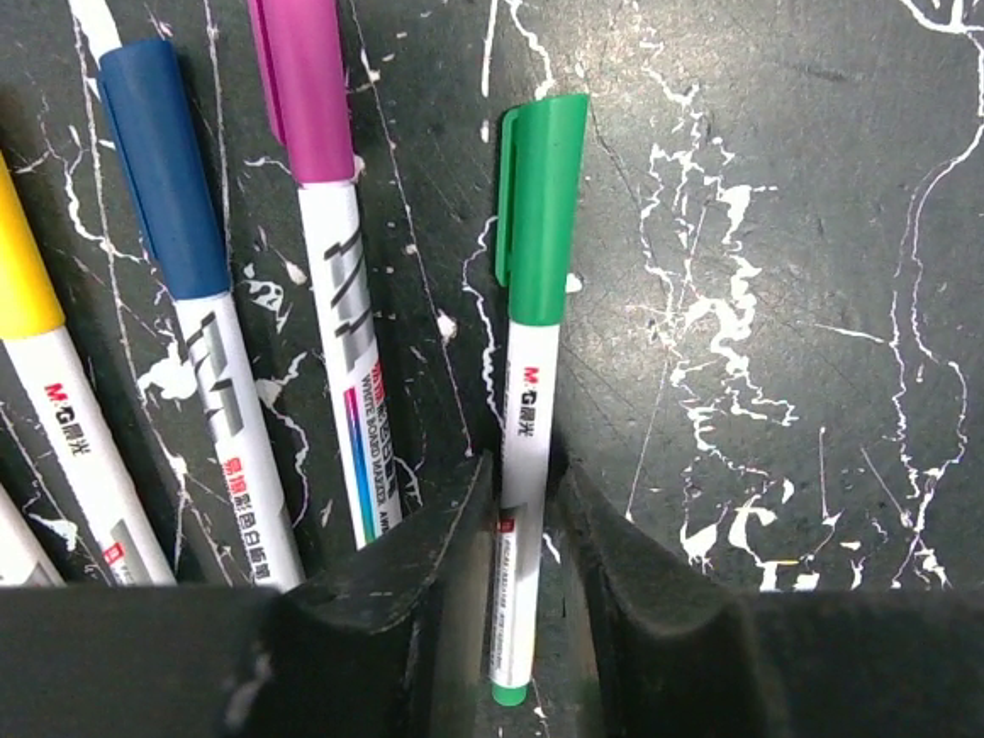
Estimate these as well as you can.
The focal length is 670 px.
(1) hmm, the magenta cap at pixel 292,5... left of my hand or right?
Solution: left
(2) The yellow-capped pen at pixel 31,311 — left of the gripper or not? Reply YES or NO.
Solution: YES
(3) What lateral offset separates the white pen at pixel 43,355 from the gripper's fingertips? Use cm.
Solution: left 8.8
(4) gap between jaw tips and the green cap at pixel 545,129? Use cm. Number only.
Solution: 7.2
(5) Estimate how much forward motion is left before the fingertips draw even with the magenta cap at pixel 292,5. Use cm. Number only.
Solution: 3.0
